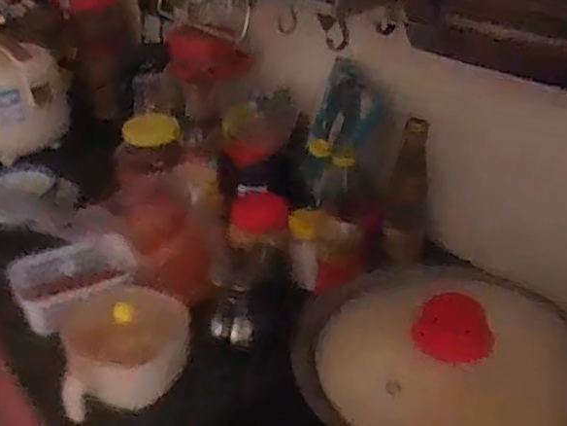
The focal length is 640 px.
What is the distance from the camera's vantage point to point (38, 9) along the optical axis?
150.8 centimetres

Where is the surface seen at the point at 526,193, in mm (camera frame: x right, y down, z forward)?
(375, -31, 1015)

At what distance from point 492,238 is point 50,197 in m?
0.766

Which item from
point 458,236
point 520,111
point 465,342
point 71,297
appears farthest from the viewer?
point 458,236

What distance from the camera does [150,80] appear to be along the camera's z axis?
1072 mm

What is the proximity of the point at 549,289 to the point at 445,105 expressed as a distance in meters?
0.329

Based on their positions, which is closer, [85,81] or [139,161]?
[139,161]

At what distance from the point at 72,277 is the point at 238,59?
503 millimetres

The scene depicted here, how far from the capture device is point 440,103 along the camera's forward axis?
100.4 centimetres

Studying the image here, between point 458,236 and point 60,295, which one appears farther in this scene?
point 458,236

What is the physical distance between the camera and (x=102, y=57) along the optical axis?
151.0 cm

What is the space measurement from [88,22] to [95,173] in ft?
1.162

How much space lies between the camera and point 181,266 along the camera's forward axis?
3.074 feet

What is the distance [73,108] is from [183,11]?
420mm

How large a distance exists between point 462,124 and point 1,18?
1.125m

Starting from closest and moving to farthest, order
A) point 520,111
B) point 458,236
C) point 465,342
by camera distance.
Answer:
point 465,342, point 520,111, point 458,236

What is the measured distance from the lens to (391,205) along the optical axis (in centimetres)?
94.7

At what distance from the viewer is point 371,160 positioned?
3.110 ft

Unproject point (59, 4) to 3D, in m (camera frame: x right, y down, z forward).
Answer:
(-0.530, -0.493, 1.502)

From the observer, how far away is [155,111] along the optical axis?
1062 millimetres

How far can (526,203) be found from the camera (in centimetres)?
101.9

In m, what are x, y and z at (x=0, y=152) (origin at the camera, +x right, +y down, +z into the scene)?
(-0.567, -0.122, 1.266)

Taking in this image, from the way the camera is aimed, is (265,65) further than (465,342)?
Yes
